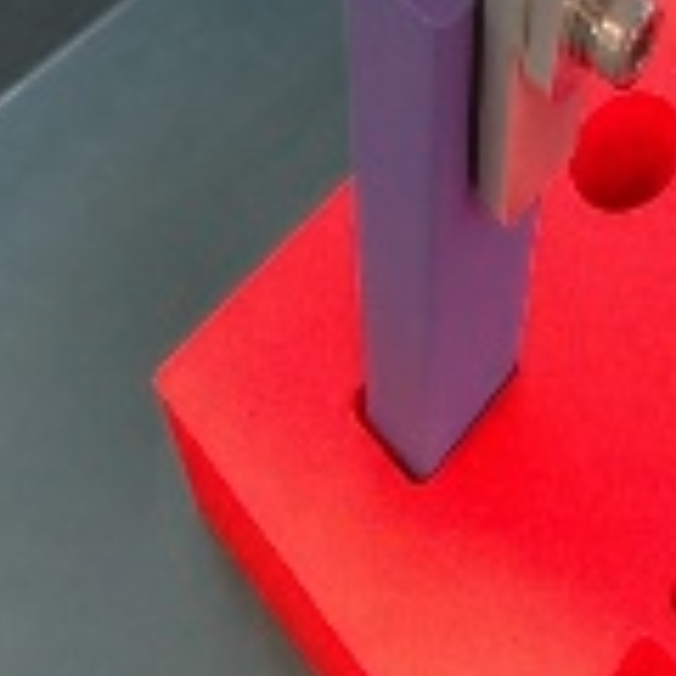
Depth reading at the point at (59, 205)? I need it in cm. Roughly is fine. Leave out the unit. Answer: 30
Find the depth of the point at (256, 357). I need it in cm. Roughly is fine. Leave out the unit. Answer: 21
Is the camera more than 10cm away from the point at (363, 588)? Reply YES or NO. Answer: YES.
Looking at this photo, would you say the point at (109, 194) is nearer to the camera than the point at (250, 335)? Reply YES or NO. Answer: NO.
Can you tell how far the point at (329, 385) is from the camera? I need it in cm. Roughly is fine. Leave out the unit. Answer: 20
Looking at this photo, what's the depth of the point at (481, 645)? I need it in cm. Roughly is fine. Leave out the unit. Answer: 17
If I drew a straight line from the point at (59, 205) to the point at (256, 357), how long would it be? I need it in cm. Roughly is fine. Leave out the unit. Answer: 12
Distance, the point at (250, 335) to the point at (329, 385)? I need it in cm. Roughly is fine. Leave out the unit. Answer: 2
